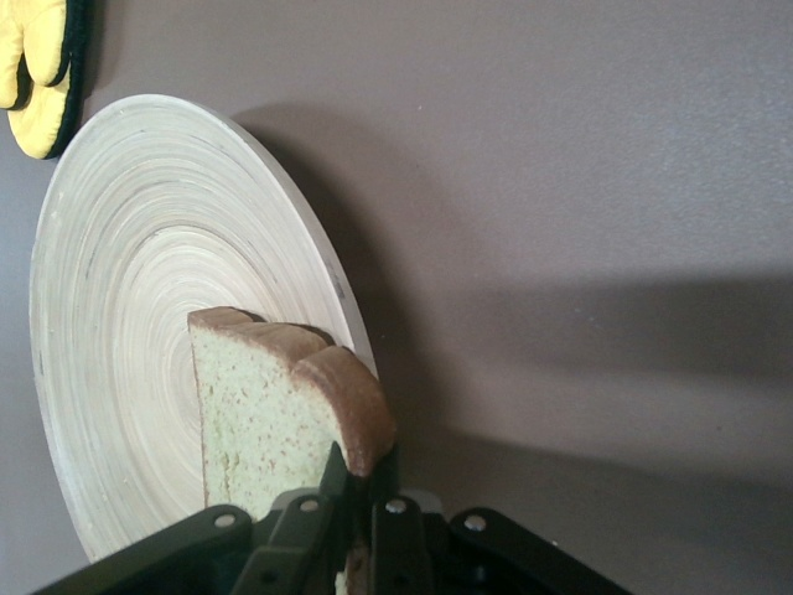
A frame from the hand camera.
The separation between the fingertips and the bread located at (281, 396) measures 4 centimetres.
